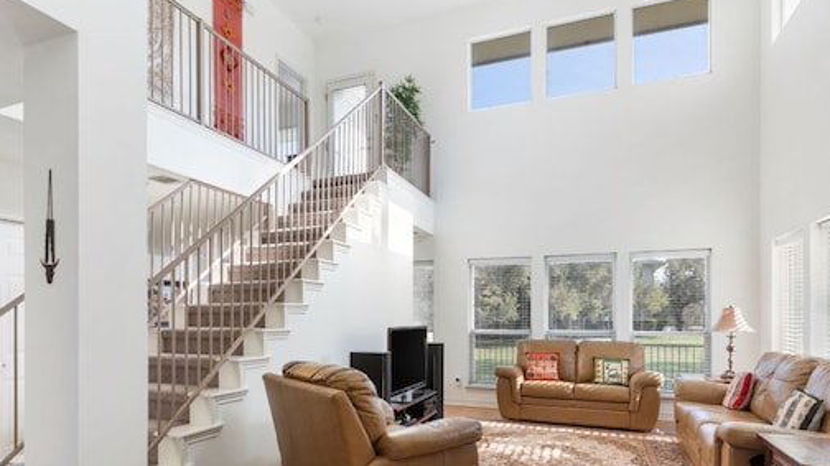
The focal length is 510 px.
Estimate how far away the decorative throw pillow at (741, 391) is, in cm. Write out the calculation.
Edge pixels: (746, 371), (733, 410)
Physical span ~ 35.3 cm
Span in pixels = sqrt((746 - 733)**2 + (410 - 371)**2) = 41 px
Distance = focal length * physical span / span in pixels = 510 * 35.3 / 41 = 439.1 cm
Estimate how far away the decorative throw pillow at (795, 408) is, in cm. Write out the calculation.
Edge pixels: (777, 411), (824, 411)
Physical span ~ 29.8 cm
Span in pixels = 824 - 777 = 47 px
Distance = focal length * physical span / span in pixels = 510 * 29.8 / 47 = 323.4 cm
